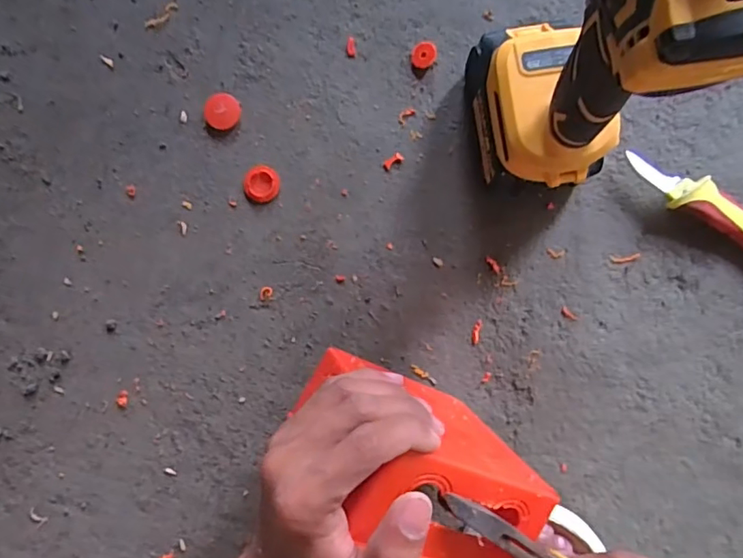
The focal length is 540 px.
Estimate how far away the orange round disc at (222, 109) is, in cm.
41.5
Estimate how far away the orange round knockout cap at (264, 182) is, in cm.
41.6
